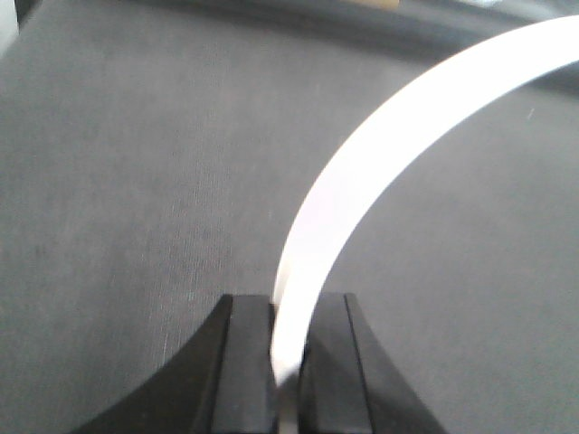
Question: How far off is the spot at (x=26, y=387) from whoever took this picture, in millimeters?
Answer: 300

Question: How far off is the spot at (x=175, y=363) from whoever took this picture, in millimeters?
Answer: 84

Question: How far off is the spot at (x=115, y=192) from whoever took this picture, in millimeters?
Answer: 440

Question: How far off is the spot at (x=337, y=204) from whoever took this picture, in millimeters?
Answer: 89

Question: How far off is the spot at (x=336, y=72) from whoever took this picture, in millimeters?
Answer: 735

